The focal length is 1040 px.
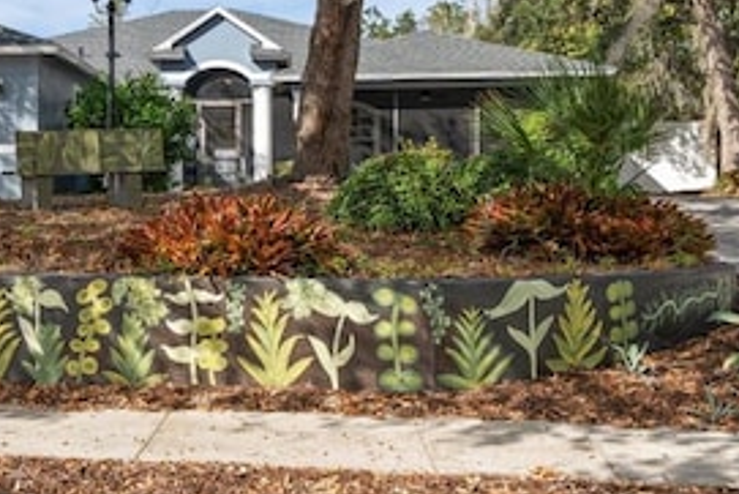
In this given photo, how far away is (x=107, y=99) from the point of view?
16.4 metres

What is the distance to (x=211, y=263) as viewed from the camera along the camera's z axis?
20.5 feet

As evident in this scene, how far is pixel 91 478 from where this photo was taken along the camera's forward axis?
4400 mm

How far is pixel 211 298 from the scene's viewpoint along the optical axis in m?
6.14

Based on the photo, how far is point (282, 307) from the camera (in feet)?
20.1

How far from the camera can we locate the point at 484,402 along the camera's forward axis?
6.03 m

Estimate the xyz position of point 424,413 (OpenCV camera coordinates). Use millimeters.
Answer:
(267, 890, 5850)

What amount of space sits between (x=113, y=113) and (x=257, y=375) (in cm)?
1142

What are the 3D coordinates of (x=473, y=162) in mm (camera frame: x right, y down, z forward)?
(786, -677, 8480)

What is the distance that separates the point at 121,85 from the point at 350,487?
1495cm

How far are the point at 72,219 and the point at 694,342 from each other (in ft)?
15.4

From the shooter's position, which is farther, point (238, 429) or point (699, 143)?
point (699, 143)

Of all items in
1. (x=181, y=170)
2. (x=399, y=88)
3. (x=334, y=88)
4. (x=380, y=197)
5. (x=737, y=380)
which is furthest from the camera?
(x=399, y=88)

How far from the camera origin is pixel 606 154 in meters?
8.08

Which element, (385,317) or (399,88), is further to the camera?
(399,88)

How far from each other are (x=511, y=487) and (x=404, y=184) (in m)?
3.56

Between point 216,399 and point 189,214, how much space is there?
1.33 metres

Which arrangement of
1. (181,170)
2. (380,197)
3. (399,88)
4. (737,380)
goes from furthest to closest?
(399,88) > (181,170) > (380,197) > (737,380)

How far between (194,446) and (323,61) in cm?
607

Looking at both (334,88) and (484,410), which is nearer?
(484,410)

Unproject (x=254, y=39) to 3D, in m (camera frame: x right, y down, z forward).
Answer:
(-2.32, -4.21, 20.85)

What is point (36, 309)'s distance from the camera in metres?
6.13

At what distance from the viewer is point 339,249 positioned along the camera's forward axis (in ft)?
21.9
